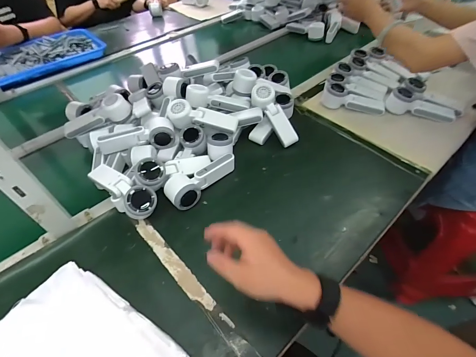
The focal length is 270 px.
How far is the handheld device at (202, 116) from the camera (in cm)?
63.1
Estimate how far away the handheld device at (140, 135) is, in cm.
63.5
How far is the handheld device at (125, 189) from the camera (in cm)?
54.0
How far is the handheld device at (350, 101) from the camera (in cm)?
74.6
